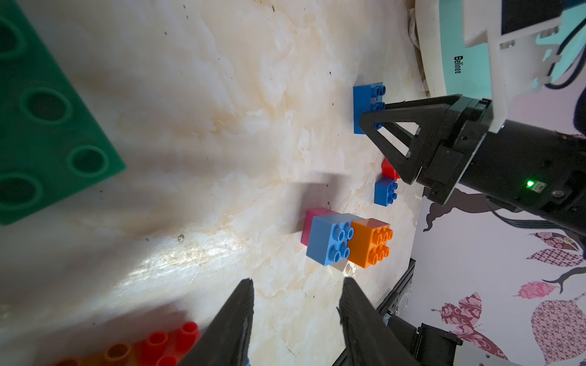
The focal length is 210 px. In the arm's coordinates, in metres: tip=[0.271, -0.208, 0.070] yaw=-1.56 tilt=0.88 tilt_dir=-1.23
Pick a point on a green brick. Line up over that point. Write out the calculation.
Green brick: at (58, 153)
Where the gripper would land: (229, 246)
Gap right in the picture ≈ -0.063 m
Gap up in the picture ≈ 0.063 m
Picture right, in the arm's axes = (cos(yaw), sin(yaw)) = (cos(-1.56), sin(-1.56)) = (0.011, -1.000)
Picture up, in the arm's axes = (-sin(yaw), cos(yaw)) = (1.000, 0.011)
Move = gap right * picture right + gap up * picture up = -0.063 * (0.011, -1.000) + 0.063 * (1.000, 0.011) = (0.062, 0.064) m
Target = tip + move = (0.271, -0.208) + (0.062, 0.064) = (0.333, -0.144) m
Length of the move = sqrt(0.062^2 + 0.064^2) = 0.089 m
Lined up to begin with (within 0.02 m)? 0.089 >= 0.02, so no
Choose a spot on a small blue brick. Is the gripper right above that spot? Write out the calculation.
Small blue brick: at (385, 187)
Where the gripper would land: (229, 246)
Gap right in the picture ≈ 0.242 m
Gap up in the picture ≈ -0.010 m (measured in the arm's xy plane; from this camera angle, the point appears above the landing spot)
Picture right, in the arm's axes = (cos(yaw), sin(yaw)) = (cos(-1.56), sin(-1.56)) = (0.011, -1.000)
Picture up, in the arm's axes = (-sin(yaw), cos(yaw)) = (1.000, 0.011)
Move = gap right * picture right + gap up * picture up = 0.242 * (0.011, -1.000) + (-0.010) * (1.000, 0.011) = (-0.007, -0.242) m
Target = tip + move = (0.271, -0.208) + (-0.007, -0.242) = (0.264, -0.450) m
Length of the move = sqrt((-0.007)^2 + (-0.242)^2) = 0.242 m
Lined up (within 0.02 m)? 0.242 >= 0.02, so no
